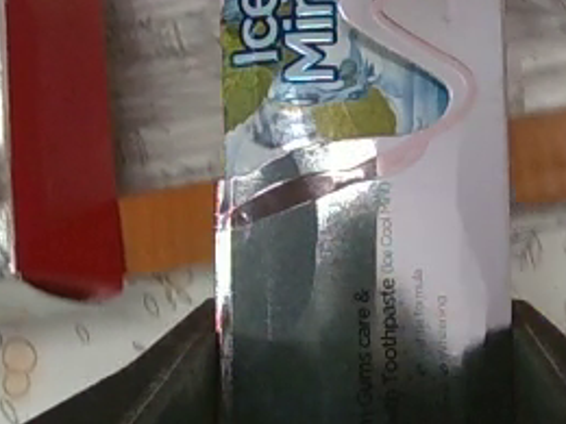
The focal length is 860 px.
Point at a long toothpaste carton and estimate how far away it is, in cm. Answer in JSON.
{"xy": [364, 305], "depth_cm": 12.6}
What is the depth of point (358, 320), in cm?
12.6
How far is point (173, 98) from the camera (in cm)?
24.2
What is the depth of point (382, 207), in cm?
12.7
